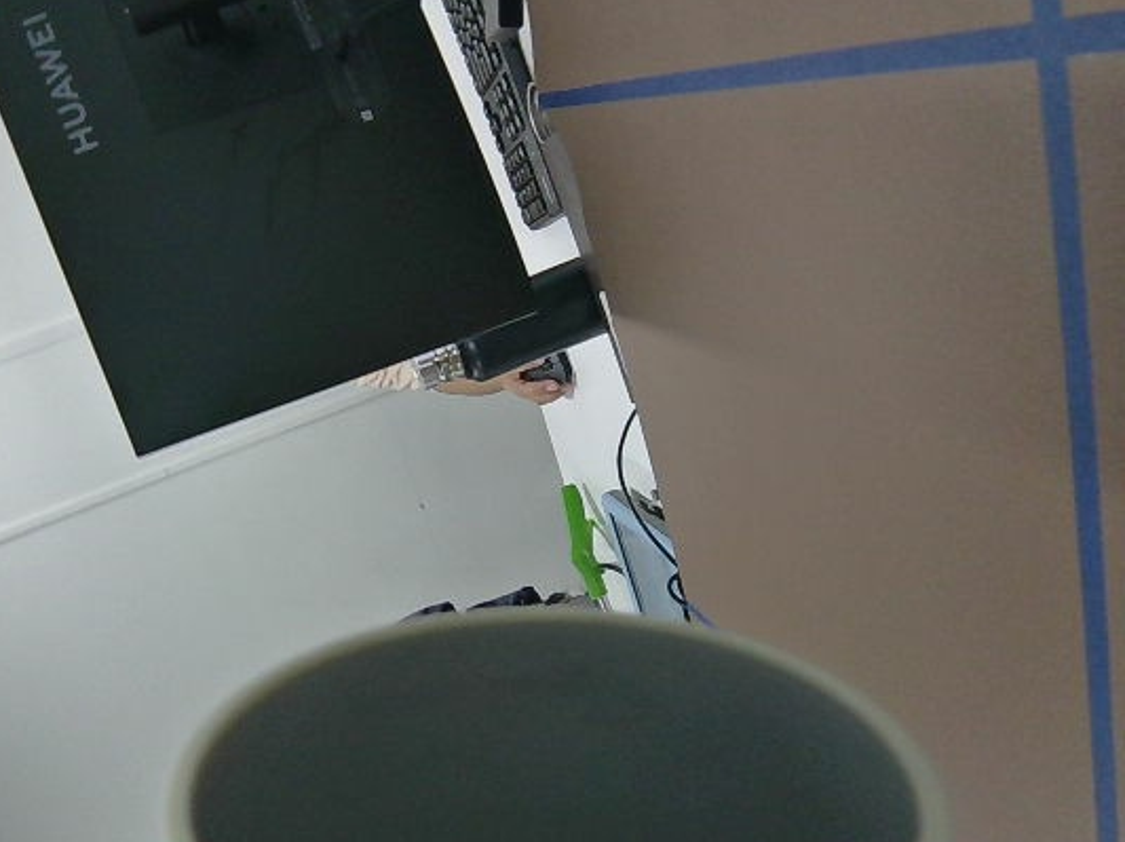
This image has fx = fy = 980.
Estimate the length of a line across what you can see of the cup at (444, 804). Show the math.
Physical span ~ 9.1 cm
Edge pixels: (172, 804), (942, 804)
Apparent span = 942 - 172 = 770 px
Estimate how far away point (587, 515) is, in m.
1.43
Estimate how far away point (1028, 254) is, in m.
0.31
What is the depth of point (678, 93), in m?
0.48
